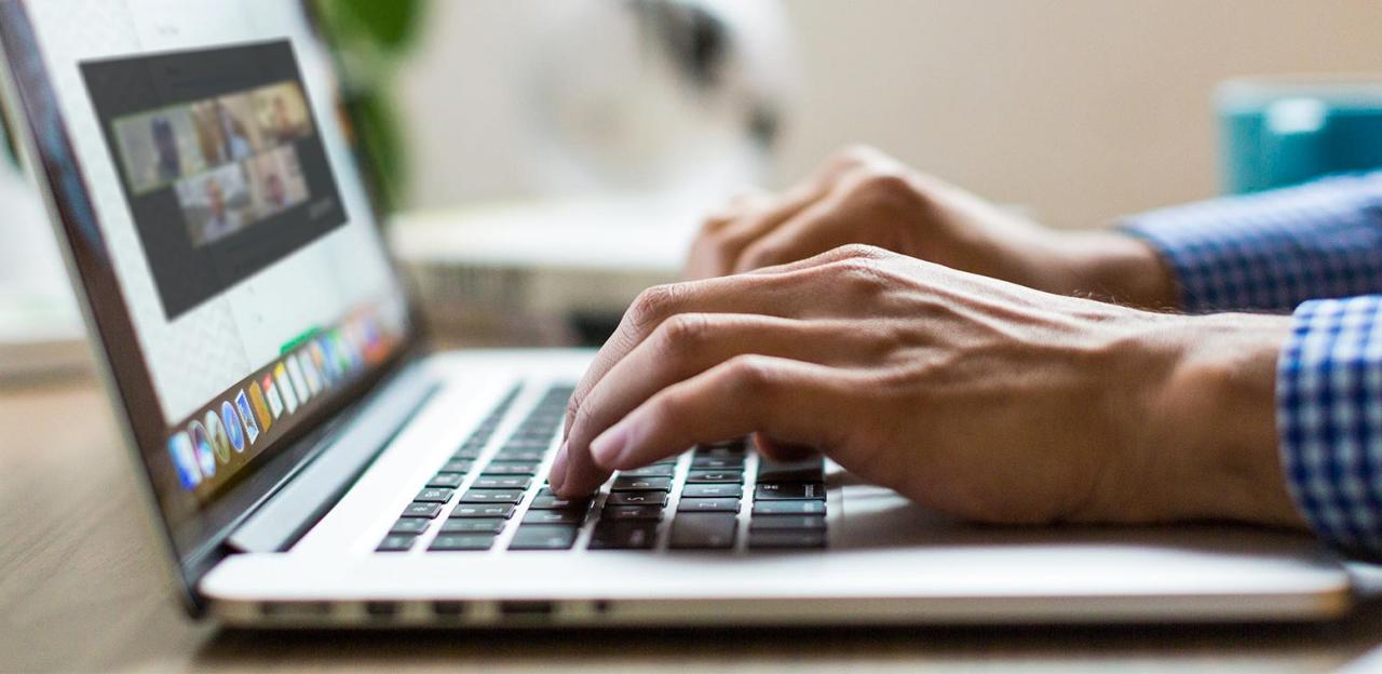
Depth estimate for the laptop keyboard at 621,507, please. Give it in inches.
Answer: 18.4
